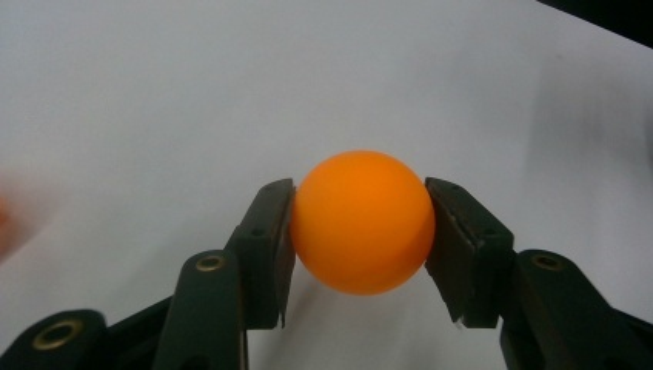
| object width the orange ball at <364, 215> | 3.3 cm. |
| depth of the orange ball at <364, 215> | 6.9 cm. |
